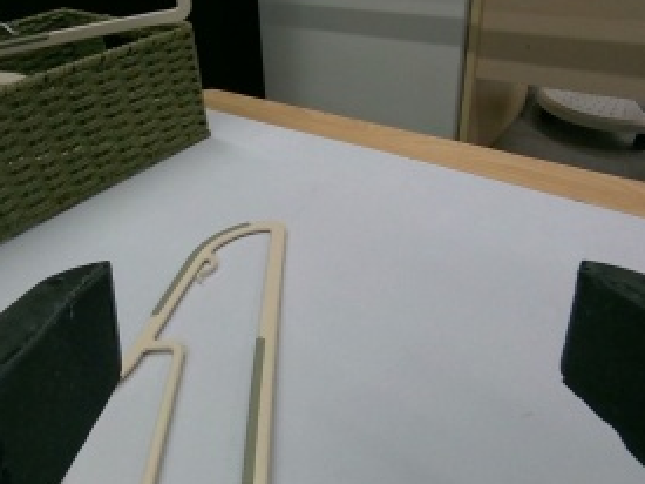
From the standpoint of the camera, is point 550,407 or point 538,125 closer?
point 550,407

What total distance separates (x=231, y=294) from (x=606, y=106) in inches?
69.81

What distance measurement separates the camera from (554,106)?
1801mm

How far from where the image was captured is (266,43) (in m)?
1.765

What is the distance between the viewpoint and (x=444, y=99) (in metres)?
1.547

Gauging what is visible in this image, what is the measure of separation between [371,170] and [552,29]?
1.097 meters

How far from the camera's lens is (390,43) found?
1.542 meters

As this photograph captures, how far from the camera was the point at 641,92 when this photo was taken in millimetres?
1277

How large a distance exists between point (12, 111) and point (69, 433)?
16.06 inches

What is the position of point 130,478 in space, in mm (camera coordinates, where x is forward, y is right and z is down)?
(246, -96, 117)

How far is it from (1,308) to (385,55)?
142.5cm

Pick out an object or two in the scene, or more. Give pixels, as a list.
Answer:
- hanger (270, 325)

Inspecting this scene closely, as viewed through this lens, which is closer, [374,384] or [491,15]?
[374,384]

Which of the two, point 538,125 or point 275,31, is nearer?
point 275,31

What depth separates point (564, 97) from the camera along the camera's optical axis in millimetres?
1807

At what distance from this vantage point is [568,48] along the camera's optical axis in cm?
132.2

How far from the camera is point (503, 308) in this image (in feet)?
1.073

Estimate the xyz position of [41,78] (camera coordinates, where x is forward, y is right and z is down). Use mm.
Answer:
(406, -231, -134)
